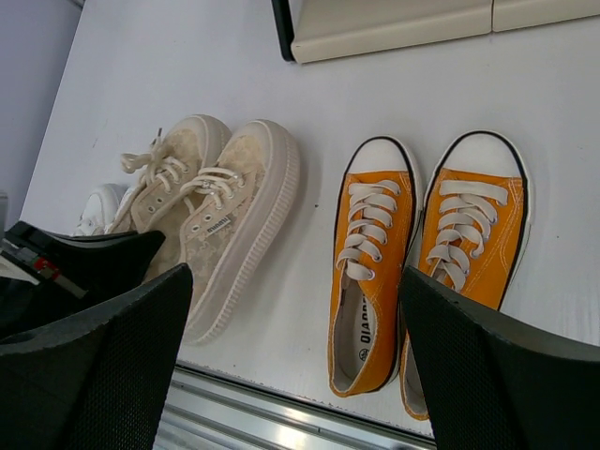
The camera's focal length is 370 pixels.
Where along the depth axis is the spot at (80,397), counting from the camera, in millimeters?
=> approximately 72 millimeters
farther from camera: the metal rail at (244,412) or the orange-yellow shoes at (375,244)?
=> the metal rail
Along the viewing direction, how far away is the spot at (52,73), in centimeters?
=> approximately 82.3 centimeters
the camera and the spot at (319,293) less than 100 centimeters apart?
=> yes
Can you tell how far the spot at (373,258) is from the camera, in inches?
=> approximately 12.2 inches
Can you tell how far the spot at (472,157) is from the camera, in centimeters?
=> approximately 31.7 centimeters
